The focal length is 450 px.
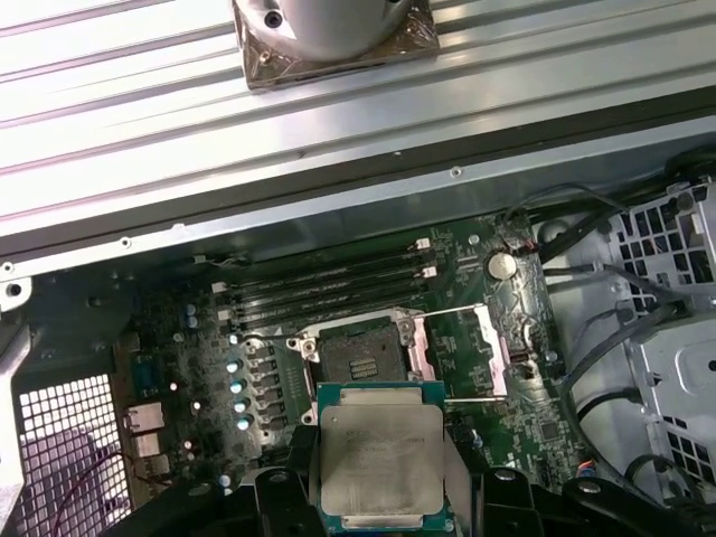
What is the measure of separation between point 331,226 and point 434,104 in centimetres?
16.3

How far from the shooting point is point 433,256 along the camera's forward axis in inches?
12.67

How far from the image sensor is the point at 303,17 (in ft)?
1.02

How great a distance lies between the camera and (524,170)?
0.593ft

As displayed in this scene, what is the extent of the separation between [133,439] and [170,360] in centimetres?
5.7

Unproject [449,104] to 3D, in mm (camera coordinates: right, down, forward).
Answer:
(76, -137, 359)

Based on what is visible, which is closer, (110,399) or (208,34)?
(110,399)

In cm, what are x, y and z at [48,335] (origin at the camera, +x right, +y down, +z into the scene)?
(-14.7, 2.9, 21.0)

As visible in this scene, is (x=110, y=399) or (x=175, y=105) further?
(x=175, y=105)

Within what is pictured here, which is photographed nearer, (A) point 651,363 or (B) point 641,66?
(A) point 651,363

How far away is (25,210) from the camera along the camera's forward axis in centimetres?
35.9

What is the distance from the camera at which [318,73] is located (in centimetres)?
35.9

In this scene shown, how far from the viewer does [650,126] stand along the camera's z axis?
0.18 metres

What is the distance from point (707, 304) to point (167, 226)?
0.962ft

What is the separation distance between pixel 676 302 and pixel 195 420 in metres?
0.33

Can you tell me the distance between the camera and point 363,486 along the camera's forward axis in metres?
0.15

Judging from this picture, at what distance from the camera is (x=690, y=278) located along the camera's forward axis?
265mm

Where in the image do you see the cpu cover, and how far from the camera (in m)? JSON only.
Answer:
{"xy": [492, 350], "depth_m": 0.313}
